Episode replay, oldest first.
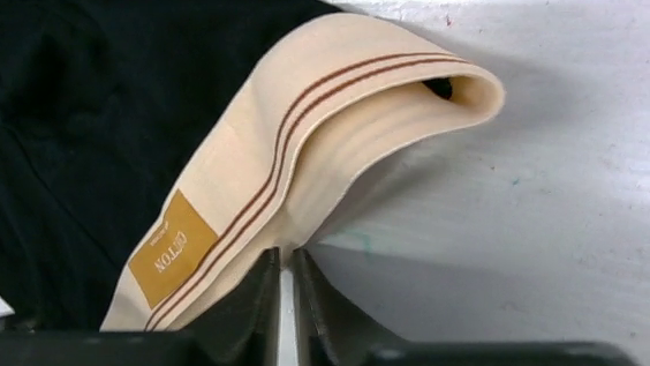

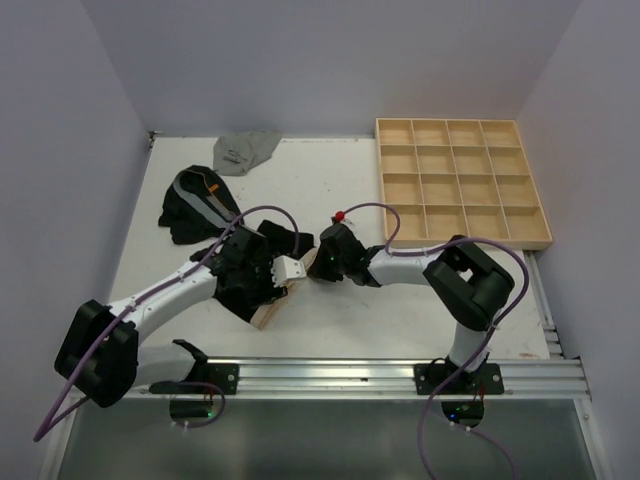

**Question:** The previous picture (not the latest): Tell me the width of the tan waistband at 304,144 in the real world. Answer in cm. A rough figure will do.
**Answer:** Looks like 5 centimetres.

